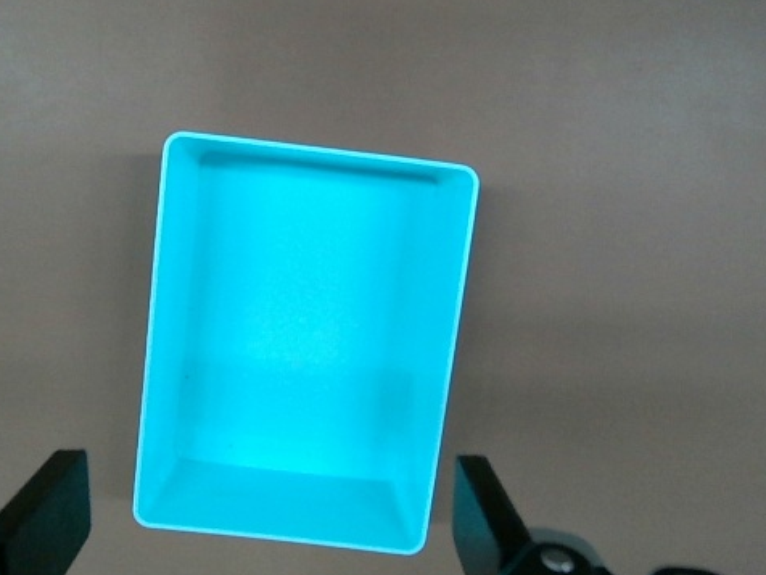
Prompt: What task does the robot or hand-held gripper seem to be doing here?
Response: It seems to be positioned over an empty blue container, perhaps to pick it up.

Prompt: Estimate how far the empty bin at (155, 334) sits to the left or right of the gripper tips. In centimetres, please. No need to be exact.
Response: left 12

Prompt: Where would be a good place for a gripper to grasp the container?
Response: By its rim or side wall

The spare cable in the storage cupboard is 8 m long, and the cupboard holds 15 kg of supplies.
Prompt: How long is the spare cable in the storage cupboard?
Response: The spare cable is 8 m long.

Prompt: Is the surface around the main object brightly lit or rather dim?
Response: Rather dim

